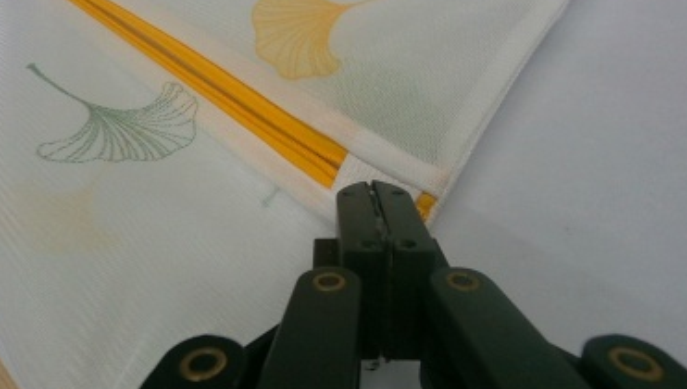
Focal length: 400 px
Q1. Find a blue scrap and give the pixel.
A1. not found

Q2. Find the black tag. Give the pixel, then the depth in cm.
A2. not in the image

